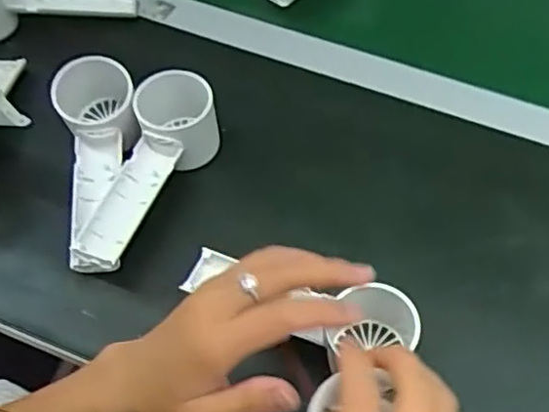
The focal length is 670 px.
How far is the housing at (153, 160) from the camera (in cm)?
49.0
